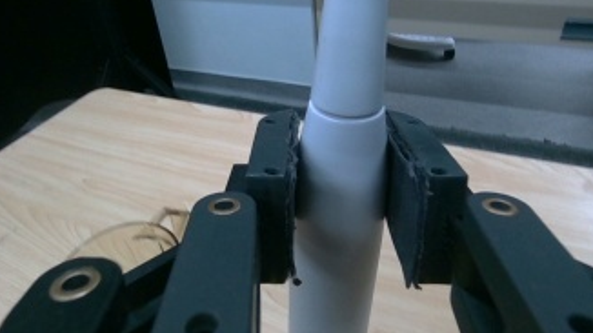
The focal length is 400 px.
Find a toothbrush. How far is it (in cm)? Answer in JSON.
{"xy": [341, 139], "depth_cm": 8.6}
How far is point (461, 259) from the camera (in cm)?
7.2
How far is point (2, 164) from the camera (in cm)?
49.7
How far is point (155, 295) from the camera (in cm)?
6.6
